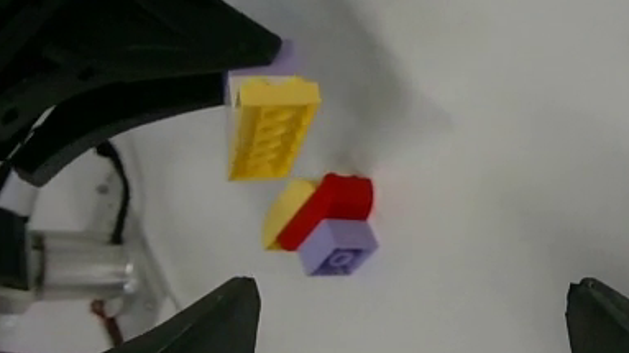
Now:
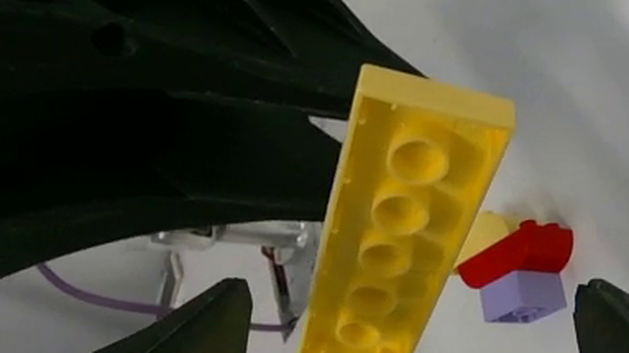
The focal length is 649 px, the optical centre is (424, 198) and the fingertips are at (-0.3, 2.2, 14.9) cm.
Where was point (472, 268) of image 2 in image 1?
[287, 233]
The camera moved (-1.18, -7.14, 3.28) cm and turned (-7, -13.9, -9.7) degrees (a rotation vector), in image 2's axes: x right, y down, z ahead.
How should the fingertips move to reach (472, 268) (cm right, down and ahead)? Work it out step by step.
Match in image 1: (287, 233)
Lens distortion: small
With the camera's turn undone = (287, 233) rotated by (7, 13.9, 9.7) degrees = (449, 144)
Disparity in y = 144 - 268 = -124 px
Pixels from centre = 144 - 198 = -54 px
Depth = (focal length * move down - pixels from centre * move ahead) / disparity = (649 * (-7.14) - (-54) * 3.28) / (-124) = (-4633.86 - (-177.12)) / (-124) = -4456.74 / (-124) = 35.9 cm
Right of the camera = (x - centre x) * depth / focal length = (472 - 424) * 35.9 / 649 = 2.7 cm
Down from the camera = (y - centre y) * depth / focal length = (268 - 198) * 35.9 / 649 = 3.9 cm
Offset = (right, down, depth) - fingertips = (2.7, 3.9, 35.9) - (-0.3, 2.2, 14.9) = (3.0, 1.7, 21.0) cm
Between the fingers? no
